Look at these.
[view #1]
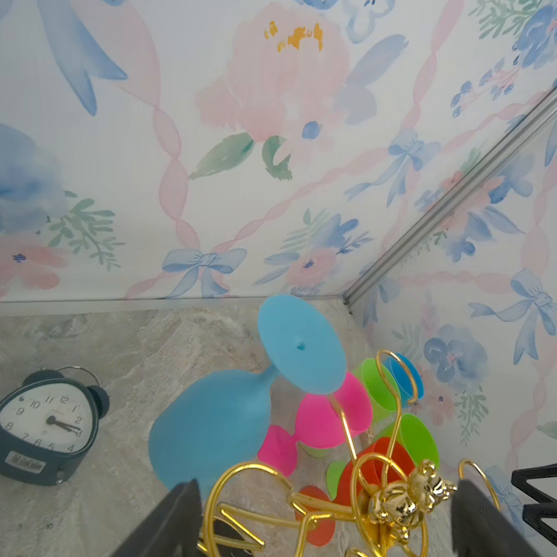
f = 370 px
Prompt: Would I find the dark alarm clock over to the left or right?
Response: left

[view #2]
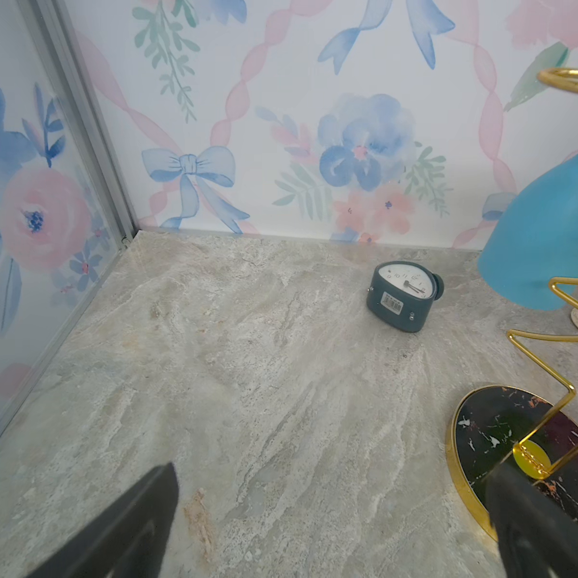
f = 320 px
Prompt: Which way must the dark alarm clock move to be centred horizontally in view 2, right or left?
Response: left

